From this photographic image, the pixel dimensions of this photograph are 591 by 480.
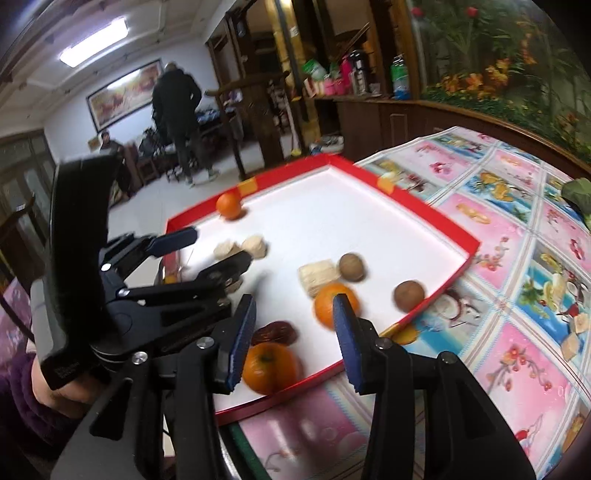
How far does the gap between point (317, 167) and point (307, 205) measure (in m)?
0.09

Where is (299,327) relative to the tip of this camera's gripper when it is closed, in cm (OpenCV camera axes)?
(0.4, 2.5, 2.9)

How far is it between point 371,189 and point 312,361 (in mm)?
218

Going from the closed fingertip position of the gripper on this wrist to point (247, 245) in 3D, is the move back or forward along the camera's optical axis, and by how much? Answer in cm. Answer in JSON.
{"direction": "forward", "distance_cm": 8.7}

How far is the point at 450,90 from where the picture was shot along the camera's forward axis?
83.7 cm

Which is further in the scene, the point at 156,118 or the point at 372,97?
the point at 156,118

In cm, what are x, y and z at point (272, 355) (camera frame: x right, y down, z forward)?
(-1.1, 6.2, 11.6)

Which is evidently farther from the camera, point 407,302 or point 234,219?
point 234,219

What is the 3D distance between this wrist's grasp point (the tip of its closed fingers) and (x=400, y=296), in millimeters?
76

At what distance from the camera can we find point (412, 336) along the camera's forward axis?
0.14 m

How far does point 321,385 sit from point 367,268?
0.10 meters

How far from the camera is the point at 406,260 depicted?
18.6 cm

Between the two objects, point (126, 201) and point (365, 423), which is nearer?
point (365, 423)

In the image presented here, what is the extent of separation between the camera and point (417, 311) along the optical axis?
0.13 meters

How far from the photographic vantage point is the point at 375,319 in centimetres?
15.1

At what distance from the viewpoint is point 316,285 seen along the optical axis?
0.16 m

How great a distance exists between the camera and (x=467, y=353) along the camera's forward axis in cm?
11.5

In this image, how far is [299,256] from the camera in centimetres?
21.4

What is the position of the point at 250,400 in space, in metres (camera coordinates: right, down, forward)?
(-0.028, 0.105, 0.124)

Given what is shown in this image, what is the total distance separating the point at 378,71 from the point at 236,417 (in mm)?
1730

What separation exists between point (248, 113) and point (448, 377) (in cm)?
122.2

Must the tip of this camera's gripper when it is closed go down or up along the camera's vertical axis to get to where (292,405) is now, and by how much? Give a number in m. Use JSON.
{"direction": "down", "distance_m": 0.068}

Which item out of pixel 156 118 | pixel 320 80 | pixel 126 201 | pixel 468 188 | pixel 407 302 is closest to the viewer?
pixel 407 302

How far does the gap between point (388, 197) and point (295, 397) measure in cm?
22.8

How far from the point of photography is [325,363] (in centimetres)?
13.5

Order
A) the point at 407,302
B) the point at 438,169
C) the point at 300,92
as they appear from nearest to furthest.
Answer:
1. the point at 407,302
2. the point at 438,169
3. the point at 300,92

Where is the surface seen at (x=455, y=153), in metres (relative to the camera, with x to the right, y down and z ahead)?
(0.335, -0.186, 0.351)
